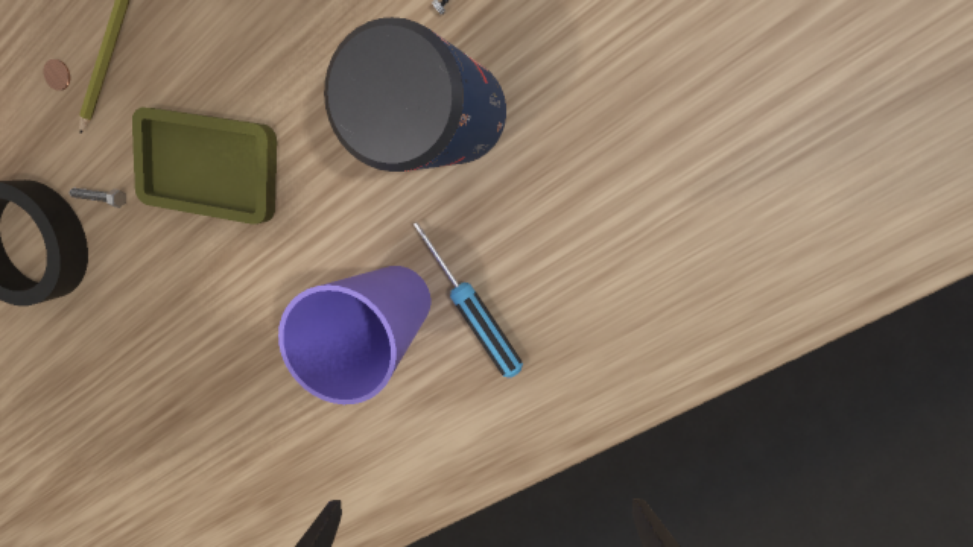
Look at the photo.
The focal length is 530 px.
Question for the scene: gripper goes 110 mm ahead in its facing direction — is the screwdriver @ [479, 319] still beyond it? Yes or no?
yes
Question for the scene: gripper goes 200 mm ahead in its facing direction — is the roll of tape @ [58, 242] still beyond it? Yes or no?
yes
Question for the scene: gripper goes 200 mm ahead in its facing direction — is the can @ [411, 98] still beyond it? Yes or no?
no
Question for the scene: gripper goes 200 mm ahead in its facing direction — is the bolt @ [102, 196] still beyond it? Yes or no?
yes
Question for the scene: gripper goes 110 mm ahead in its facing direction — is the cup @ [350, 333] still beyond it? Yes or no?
yes
